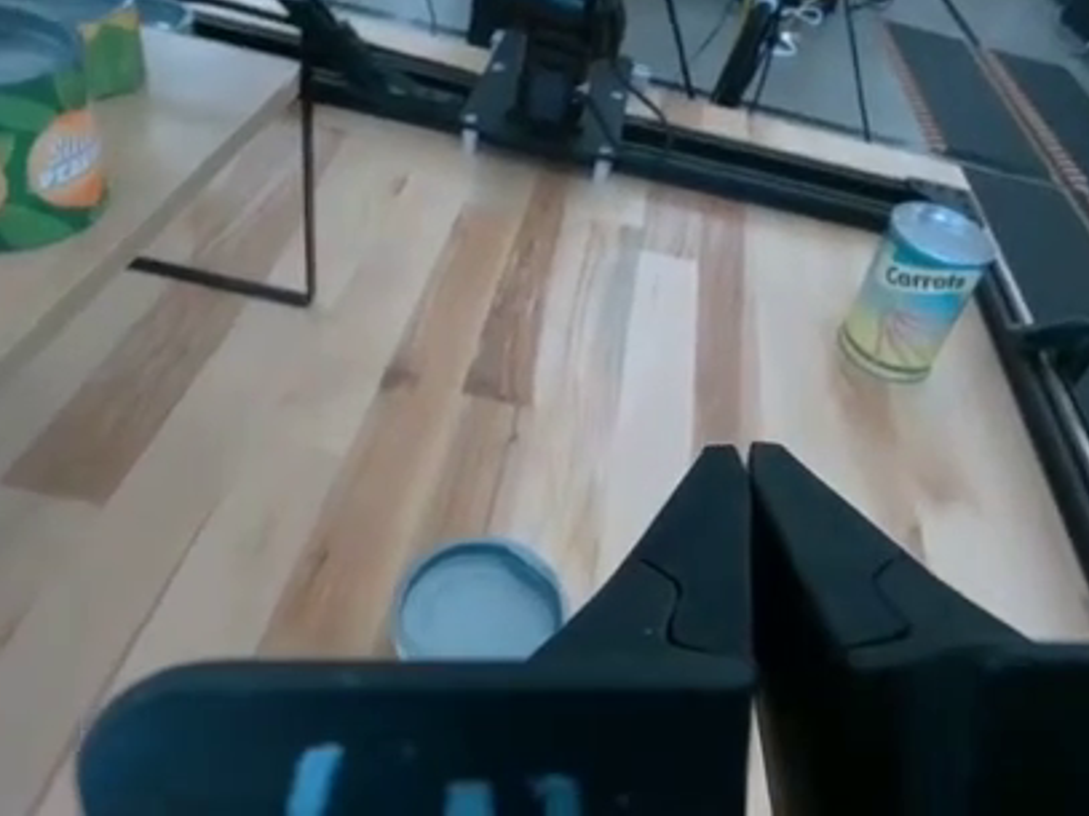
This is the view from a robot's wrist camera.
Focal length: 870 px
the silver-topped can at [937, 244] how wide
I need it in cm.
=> 6.2 cm
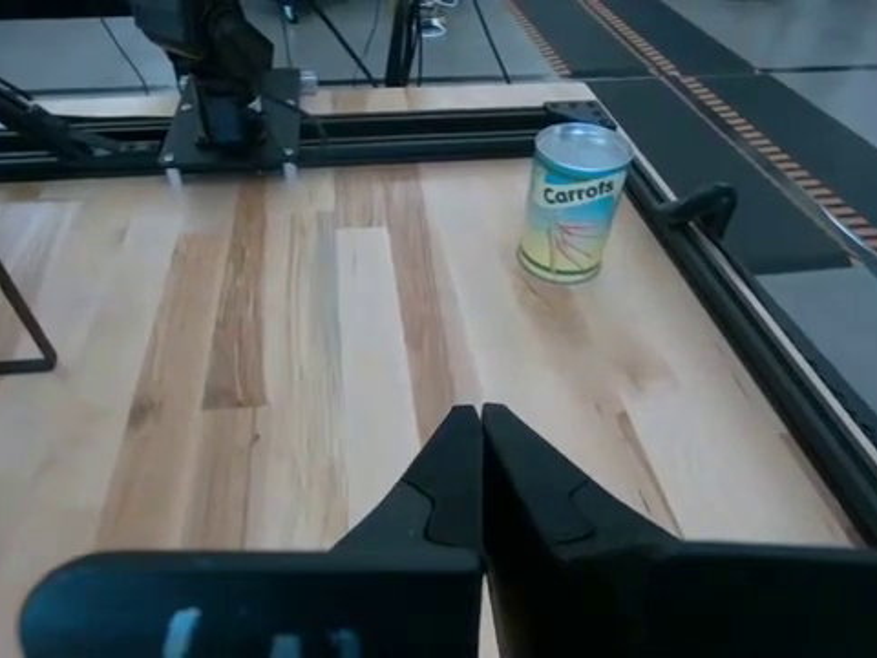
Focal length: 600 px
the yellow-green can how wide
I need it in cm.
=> 6.2 cm
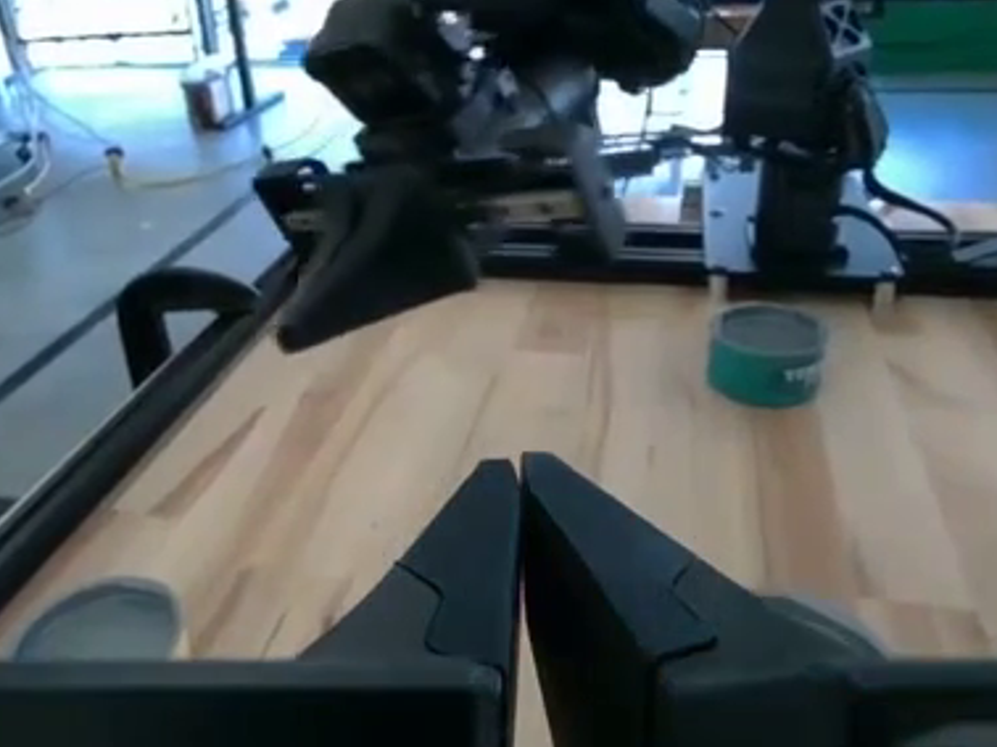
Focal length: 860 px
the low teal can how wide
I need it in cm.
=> 5.8 cm
